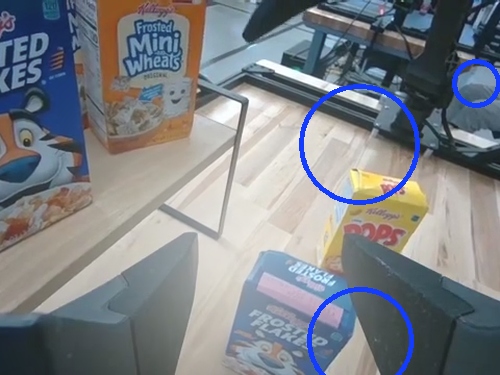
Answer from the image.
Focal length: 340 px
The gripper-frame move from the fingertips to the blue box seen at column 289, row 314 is 0.018 m right, 0.092 m down and 0.079 m forward.
